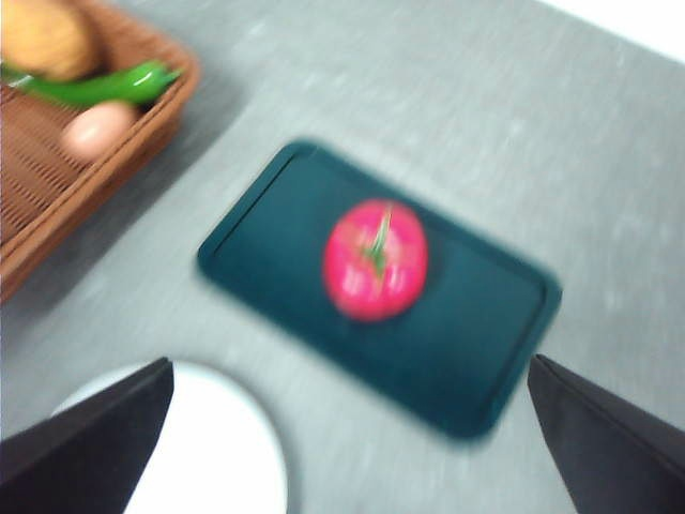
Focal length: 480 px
Q1. Looking at this photo, what's the depth of the woven basket located at (72, 195)?
A1. 0.346 meters, roughly.

Q2. If the hand keeps moving straight where it points, how far until the fingertips are level with the tomato located at (377, 248)?
A2. 0.205 meters more.

Q3. how far forward along the approach axis is the tray located at (451, 358) relative to the finger tips
A3. 0.210 meters more.

Q4. What direction, left or right, puts the gripper in line with the tomato located at (377, 248)?
A4. The answer is right.

